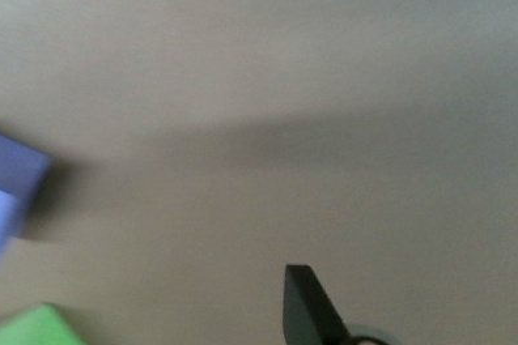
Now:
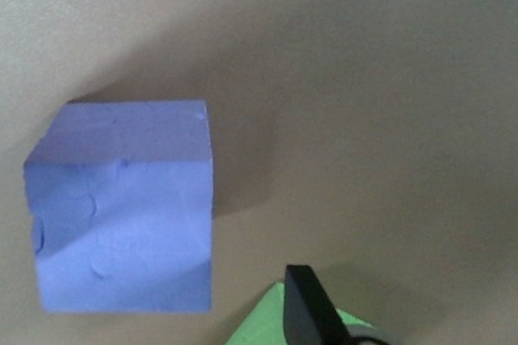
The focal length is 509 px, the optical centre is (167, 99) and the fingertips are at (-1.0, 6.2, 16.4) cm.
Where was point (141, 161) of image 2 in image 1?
out of view
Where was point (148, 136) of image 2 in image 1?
out of view
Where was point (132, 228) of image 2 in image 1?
out of view
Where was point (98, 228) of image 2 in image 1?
out of view
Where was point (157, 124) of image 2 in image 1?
[3, 158]
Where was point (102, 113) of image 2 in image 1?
out of view
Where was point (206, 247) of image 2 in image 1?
out of view
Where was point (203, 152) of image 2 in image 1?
[17, 189]
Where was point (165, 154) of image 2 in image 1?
out of view
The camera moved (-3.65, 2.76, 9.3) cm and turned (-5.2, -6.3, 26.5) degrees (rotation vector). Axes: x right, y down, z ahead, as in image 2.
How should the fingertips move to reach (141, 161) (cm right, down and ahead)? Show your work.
In image 1: out of view, so can't triangulate
Depth by eye ≈ 15.9 cm
Right of the camera = (x − centre x) × depth / focal length = (141 − 167) × 15.9 / 509 = -0.8 cm
Down from the camera = (y − centre y) × depth / focal length = (161 − 99) × 15.9 / 509 = 1.9 cm
From the fingertips = (right, down, depth) − fingertips = (-0.8, 1.9, 15.9) − (-1.0, 6.2, 16.4) = (0.2, -4.3, -0.5) cm
Between the fingers? no
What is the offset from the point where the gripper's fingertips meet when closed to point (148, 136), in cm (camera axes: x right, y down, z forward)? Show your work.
In image 1: out of view, so can't triangulate
Depth by eye ≈ 17.8 cm
Right of the camera = (x − centre x) × depth / focal length = (148 − 167) × 17.8 / 509 = -0.7 cm
Down from the camera = (y − centre y) × depth / focal length = (136 − 99) × 17.8 / 509 = 1.3 cm
From the fingertips = (right, down, depth) − fingertips = (-0.7, 1.3, 17.8) − (-1.0, 6.2, 16.4) = (0.3, -4.9, 1.4) cm
Between the fingers? no
